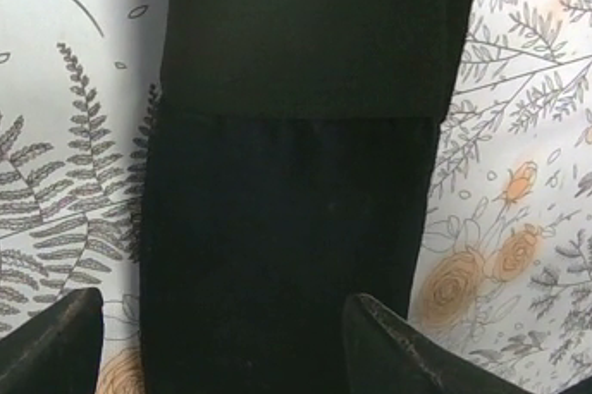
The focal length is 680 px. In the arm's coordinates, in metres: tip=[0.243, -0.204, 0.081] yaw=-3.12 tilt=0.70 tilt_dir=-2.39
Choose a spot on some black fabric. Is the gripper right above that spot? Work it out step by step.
Black fabric: at (315, 43)
Spot straight below the gripper: (110, 212)
Error right in the picture ≈ 0.042 m
Error up in the picture ≈ 0.050 m
Picture right, in the arm's axes = (cos(yaw), sin(yaw)) = (cos(-3.12), sin(-3.12)) = (-1.000, -0.022)
Picture up, in the arm's axes = (-sin(yaw), cos(yaw)) = (0.022, -1.000)
Move = error right × picture right + error up × picture up = 0.042 × (-1.000, -0.022) + 0.050 × (0.022, -1.000) = (-0.041, -0.051) m
Goal = tip + move = (0.243, -0.204) + (-0.041, -0.051) = (0.202, -0.255) m
Length of the move = √((-0.041)² + (-0.051)²) = 0.065 m
Lined up (within 0.02 m)? 0.065 ≥ 0.02, so no
